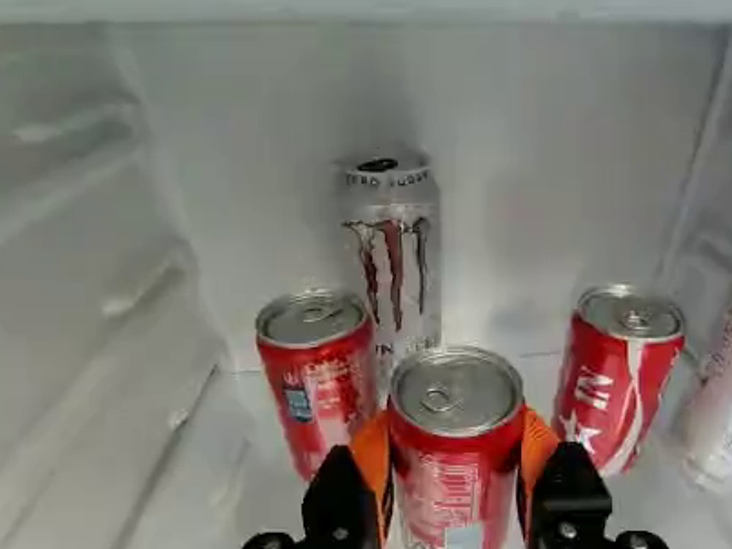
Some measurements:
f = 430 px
- Which is closest to the camera between the surface at (x=433, y=206) and the red can at (x=456, y=491)? Not visible? Then just say "NOT_FOUND".
- The red can at (x=456, y=491) is nearer.
